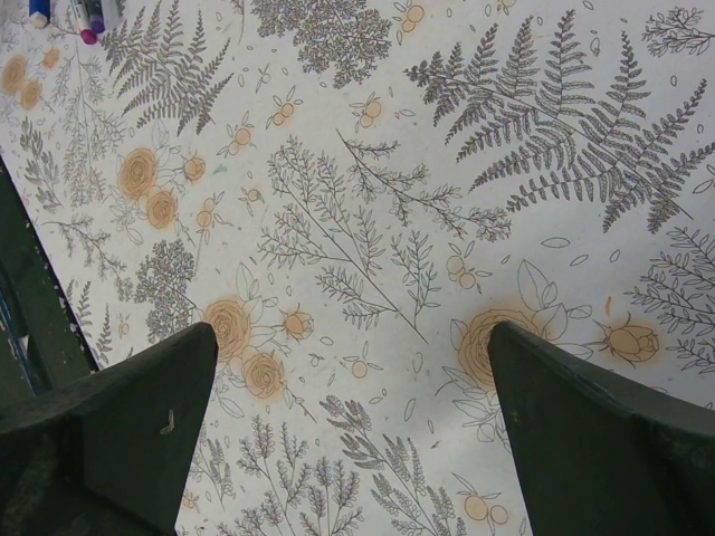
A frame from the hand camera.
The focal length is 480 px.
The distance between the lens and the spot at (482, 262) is 0.246 metres.
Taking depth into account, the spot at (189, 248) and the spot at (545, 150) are 0.232 metres apart.
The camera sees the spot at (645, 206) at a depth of 0.218 metres.
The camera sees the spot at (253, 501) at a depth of 0.284 metres.
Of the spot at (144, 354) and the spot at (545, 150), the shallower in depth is the spot at (144, 354).
